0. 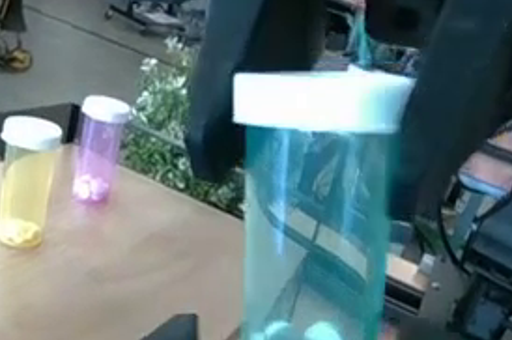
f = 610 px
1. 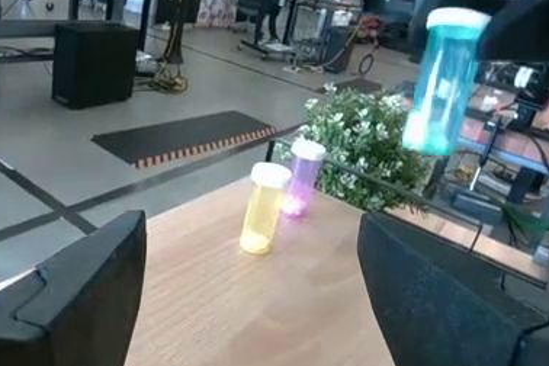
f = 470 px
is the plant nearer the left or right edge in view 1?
right
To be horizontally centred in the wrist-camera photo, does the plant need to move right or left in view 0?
right
